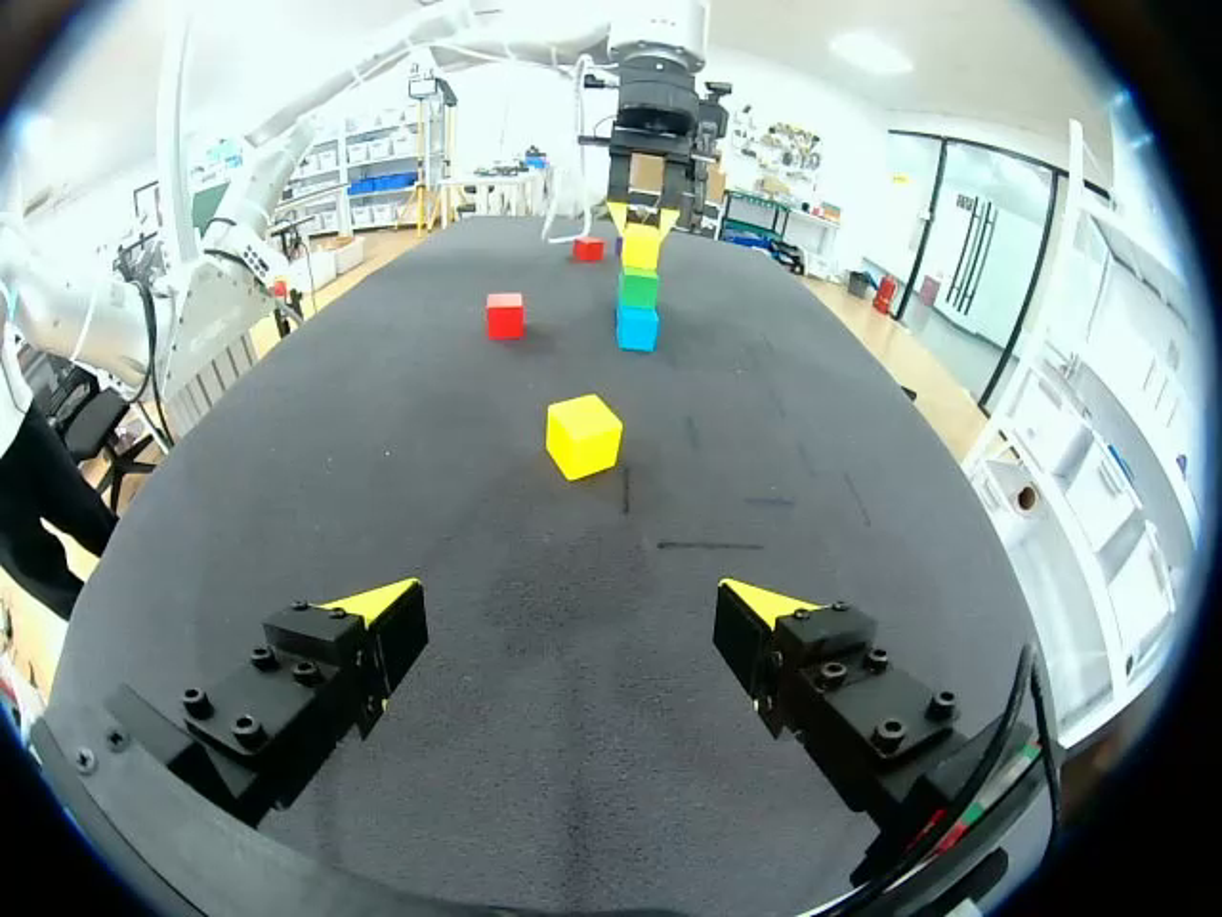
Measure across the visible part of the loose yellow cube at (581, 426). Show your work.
Physical size ≈ 4.3 cm
Edge pixels: (573, 397), (595, 474)
Apparent size = sqrt((595 - 573)^2 + (474 - 397)^2) = 80 px
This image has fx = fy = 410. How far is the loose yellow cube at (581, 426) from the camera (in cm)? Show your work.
Distance from the camera = focal length * physical size / apparent size = 410 * 4.3 / 80 = 22.0 cm
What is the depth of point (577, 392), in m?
0.28
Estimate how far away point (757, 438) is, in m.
0.26
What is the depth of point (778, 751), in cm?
11.0
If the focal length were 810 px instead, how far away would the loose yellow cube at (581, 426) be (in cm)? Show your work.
Distance from the camera = focal length * physical size / apparent size = 810 * 4.3 / 80 = 43.5 cm
